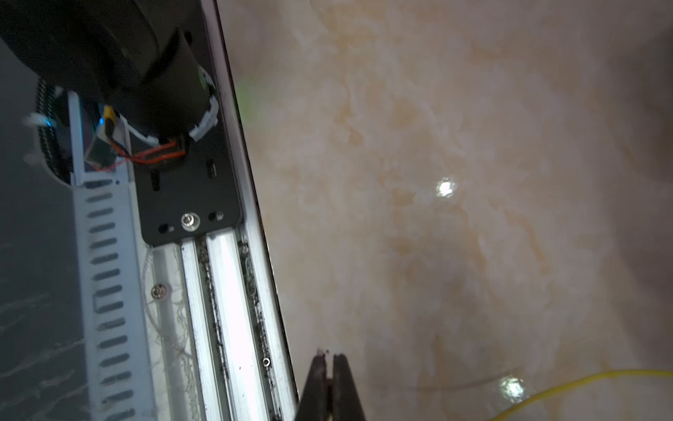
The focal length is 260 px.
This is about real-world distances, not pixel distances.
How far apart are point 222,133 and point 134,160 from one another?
66mm

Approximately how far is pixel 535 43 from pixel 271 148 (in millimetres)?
279

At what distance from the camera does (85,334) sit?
0.168 metres

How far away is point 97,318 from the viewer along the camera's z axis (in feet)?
0.561

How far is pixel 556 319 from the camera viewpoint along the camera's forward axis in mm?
211

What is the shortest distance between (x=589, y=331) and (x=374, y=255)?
180 millimetres

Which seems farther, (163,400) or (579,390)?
(579,390)

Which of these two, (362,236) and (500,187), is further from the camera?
(500,187)

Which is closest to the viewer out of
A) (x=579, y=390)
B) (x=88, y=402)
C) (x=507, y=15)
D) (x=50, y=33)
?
(x=50, y=33)

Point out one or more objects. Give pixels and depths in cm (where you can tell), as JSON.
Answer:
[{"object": "yellow cable", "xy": [644, 374]}, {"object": "aluminium rail", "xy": [222, 310], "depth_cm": 18.5}]

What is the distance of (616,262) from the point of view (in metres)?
0.229

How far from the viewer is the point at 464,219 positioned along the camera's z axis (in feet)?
0.731

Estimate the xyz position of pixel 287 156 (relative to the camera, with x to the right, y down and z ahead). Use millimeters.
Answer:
(-41, -41, 218)

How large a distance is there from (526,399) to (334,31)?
32.6 centimetres

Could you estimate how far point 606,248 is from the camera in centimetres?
23.1

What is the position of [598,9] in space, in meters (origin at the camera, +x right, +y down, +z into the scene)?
(0.275, -0.197, 0.295)

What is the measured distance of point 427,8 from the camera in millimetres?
271

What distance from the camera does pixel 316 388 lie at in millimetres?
74
